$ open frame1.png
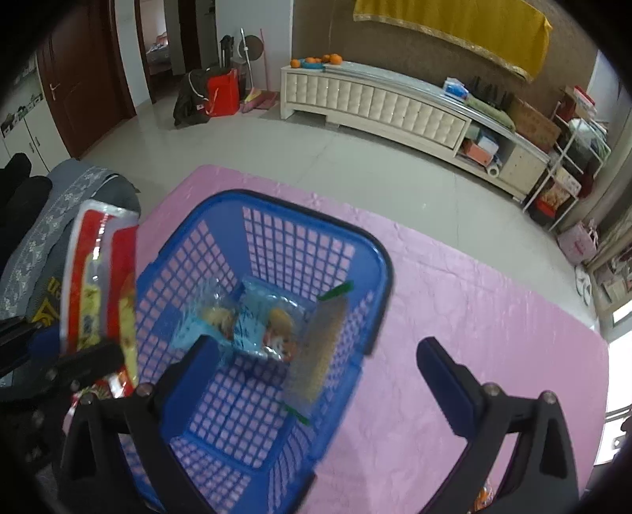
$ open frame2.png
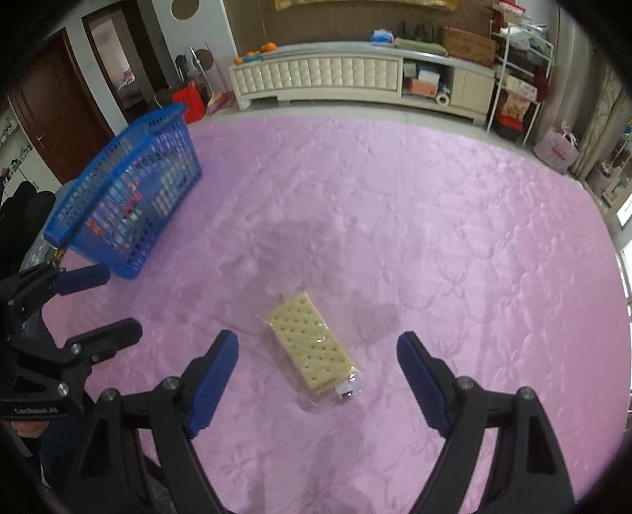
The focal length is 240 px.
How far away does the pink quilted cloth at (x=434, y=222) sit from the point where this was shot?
21.4 cm
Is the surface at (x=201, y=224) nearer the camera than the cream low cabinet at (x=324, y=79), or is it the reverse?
The surface at (x=201, y=224)
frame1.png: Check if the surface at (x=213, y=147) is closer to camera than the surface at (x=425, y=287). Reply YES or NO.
NO
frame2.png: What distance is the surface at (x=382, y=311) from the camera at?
17.9 cm
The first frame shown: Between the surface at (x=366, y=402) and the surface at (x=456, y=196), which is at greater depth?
The surface at (x=456, y=196)
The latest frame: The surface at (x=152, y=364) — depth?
17.4 cm
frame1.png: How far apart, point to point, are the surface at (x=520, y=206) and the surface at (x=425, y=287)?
138.0 cm
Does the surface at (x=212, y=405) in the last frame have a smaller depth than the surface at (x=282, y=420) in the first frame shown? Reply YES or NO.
YES
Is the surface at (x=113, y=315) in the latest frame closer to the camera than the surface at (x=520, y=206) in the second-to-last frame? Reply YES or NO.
YES
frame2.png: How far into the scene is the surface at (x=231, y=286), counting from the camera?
20.4 cm
